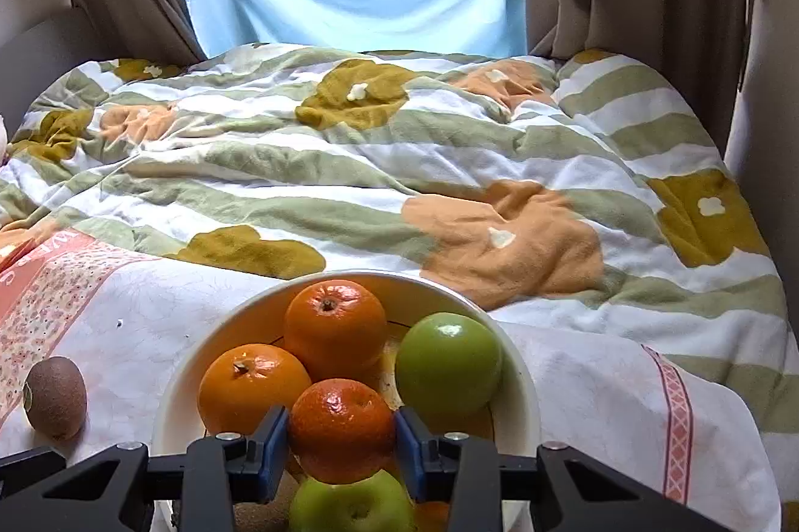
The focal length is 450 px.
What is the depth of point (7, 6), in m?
0.971
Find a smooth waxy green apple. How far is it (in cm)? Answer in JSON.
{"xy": [367, 509], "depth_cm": 16.7}
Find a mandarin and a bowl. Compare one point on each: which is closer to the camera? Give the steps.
Mandarin: pixel (249, 378), depth ≈ 21.5 cm
Bowl: pixel (407, 299), depth ≈ 26.8 cm
Compare the depths: 21.5 < 26.8
Closer: mandarin
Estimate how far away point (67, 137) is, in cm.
97.7
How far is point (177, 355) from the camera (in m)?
0.305
